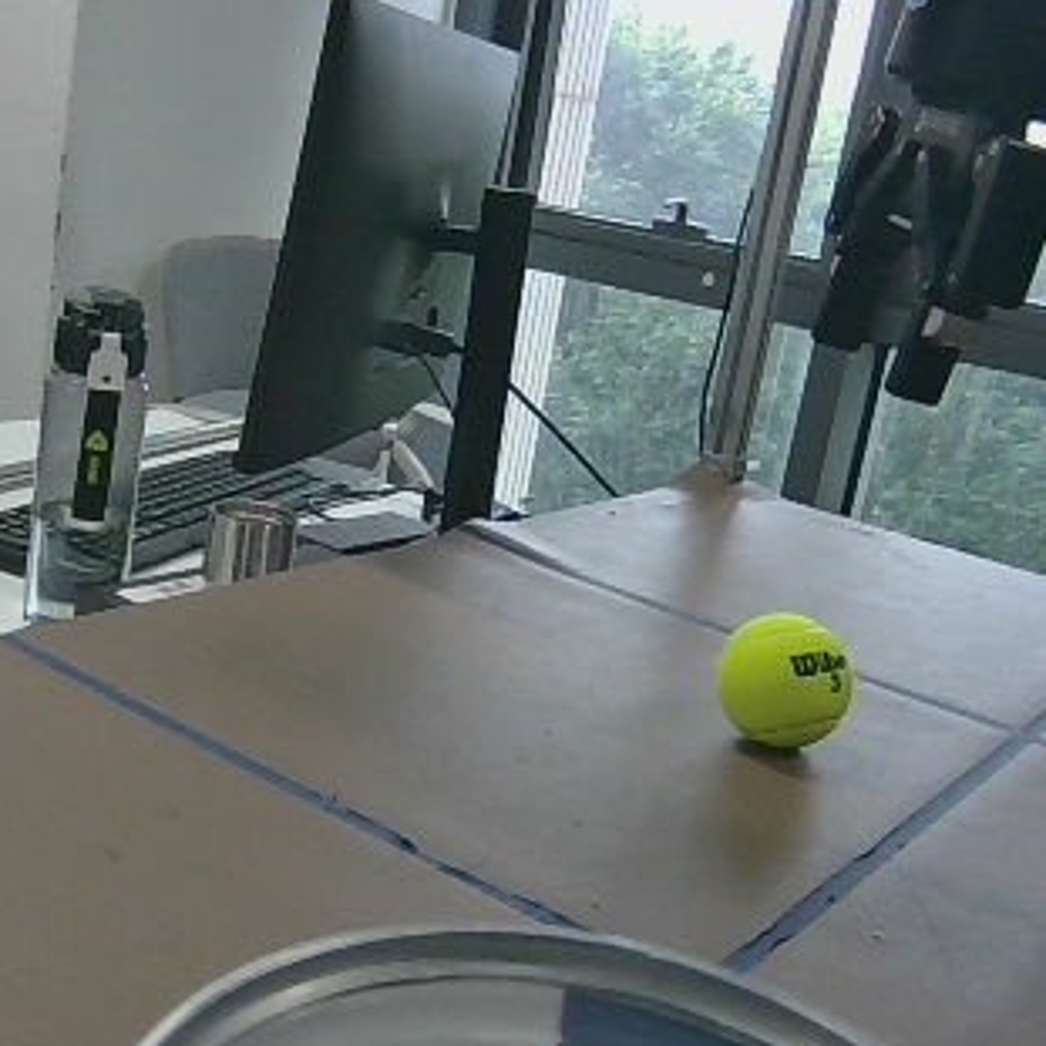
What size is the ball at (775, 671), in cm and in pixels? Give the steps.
True size ≈ 6.7 cm
Endpoints: (736, 632), (834, 729)
Size in the image = √((834 - 736)² + (729 - 632)²) = 138 px
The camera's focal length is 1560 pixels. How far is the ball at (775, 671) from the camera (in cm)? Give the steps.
Distance from the camera = focal length × true size / size in the image = 1560 × 6.7 / 138 = 75.7 cm
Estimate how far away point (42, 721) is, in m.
0.695
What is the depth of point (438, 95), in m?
1.179
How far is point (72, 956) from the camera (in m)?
0.520
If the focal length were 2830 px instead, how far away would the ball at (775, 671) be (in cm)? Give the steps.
Distance from the camera = focal length × true size / size in the image = 2830 × 6.7 / 138 = 137.4 cm
